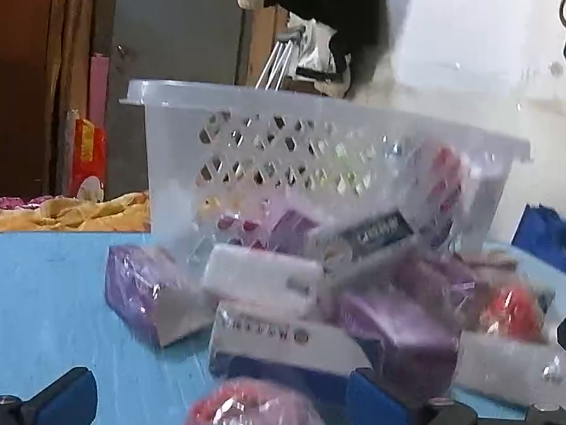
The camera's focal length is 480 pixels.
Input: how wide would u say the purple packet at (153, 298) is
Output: 4.0 cm
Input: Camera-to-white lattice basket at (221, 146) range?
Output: 27.4 cm
